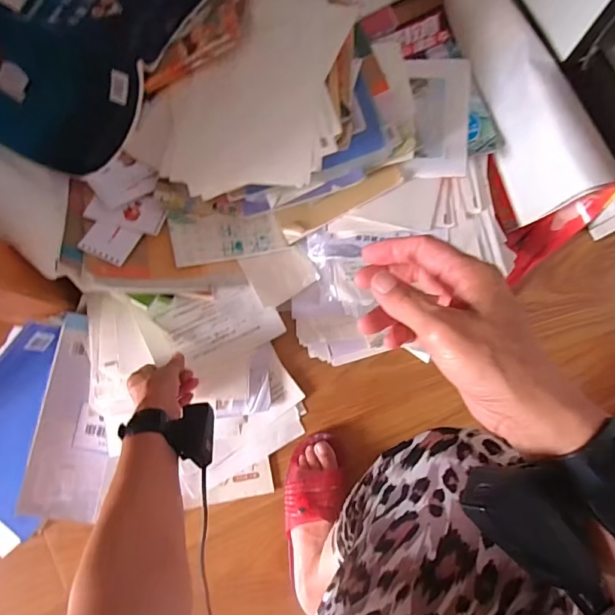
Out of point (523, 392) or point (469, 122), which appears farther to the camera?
point (469, 122)

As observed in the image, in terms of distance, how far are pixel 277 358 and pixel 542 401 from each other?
1.573ft

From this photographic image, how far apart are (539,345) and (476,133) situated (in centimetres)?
53.5

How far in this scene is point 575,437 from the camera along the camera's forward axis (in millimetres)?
216

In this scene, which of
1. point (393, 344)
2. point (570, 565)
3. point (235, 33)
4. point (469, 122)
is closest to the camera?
point (570, 565)

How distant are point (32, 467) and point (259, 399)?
0.34 m

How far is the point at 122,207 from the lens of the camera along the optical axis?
0.66 m

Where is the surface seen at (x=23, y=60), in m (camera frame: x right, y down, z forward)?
(-0.451, -0.389, 0.718)

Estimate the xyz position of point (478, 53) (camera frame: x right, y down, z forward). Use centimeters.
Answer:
(25.4, -37.5, 68.8)

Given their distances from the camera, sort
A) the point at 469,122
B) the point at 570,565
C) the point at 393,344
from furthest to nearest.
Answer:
the point at 469,122
the point at 393,344
the point at 570,565

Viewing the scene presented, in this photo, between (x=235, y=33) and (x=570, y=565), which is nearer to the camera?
(x=570, y=565)

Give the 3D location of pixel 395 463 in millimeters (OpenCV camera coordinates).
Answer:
(65, 116, 321)

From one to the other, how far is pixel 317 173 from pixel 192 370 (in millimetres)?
323

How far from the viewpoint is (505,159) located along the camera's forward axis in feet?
2.24

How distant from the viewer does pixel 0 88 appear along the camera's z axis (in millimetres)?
741

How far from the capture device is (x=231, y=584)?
24.42 inches

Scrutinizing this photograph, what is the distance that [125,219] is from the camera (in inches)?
25.56

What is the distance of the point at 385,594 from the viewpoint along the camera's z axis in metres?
0.28

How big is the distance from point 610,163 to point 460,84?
0.805 ft

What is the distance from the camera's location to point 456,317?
238mm

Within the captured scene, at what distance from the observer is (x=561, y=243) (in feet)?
2.23

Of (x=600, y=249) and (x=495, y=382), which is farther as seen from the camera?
(x=600, y=249)

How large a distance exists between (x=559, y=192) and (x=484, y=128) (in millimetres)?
152
